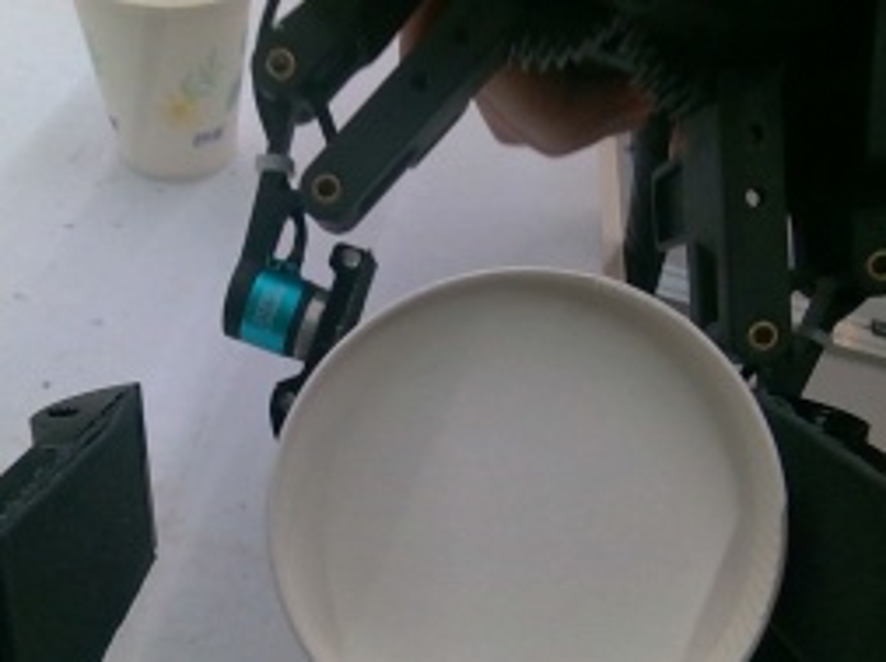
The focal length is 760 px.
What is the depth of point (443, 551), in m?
0.085
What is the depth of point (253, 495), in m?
0.246
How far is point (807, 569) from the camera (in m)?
0.084
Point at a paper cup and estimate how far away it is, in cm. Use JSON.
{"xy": [530, 488], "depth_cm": 8.5}
